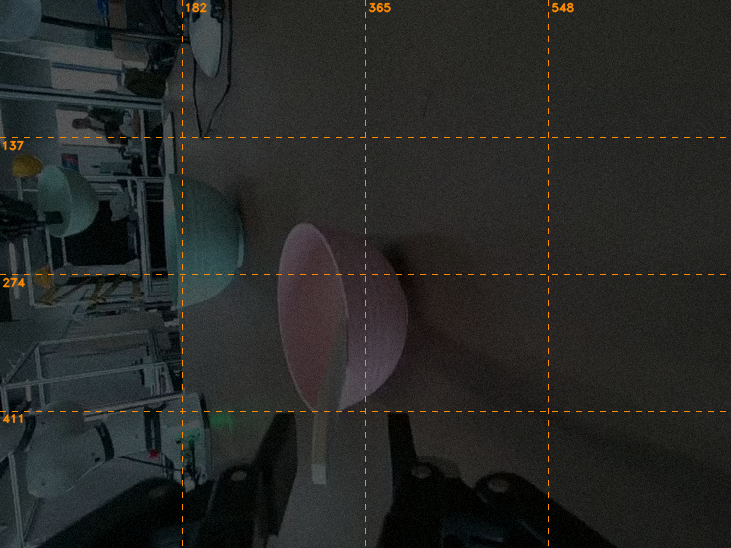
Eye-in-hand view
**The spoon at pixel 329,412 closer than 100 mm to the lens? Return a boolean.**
false

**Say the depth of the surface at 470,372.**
around 231 mm

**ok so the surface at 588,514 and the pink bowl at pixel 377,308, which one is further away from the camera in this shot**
the pink bowl at pixel 377,308

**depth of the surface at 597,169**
around 161 mm

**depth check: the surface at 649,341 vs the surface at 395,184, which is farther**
the surface at 395,184

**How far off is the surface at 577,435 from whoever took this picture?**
around 177 mm

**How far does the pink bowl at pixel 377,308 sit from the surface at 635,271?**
around 124 mm

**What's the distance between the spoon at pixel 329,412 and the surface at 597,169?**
around 129 mm

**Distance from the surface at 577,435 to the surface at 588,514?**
around 31 mm

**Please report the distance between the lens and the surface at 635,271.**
around 151 mm

